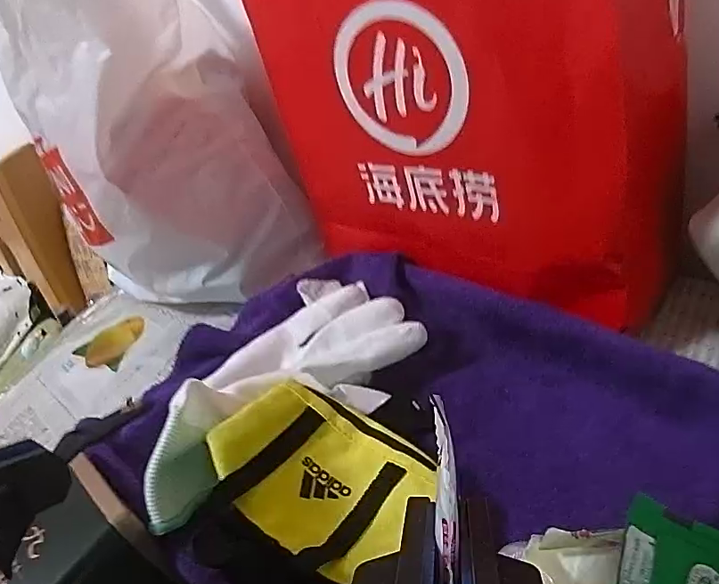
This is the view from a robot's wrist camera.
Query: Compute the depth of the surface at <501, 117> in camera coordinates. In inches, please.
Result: 9.4 inches
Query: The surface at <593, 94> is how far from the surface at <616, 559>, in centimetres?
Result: 18.4 centimetres
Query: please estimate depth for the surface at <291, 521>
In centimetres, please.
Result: 21.2 centimetres
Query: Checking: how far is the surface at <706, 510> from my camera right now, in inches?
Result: 7.3 inches
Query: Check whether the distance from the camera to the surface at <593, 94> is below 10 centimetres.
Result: no
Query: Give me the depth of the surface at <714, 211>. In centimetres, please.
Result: 24.0 centimetres
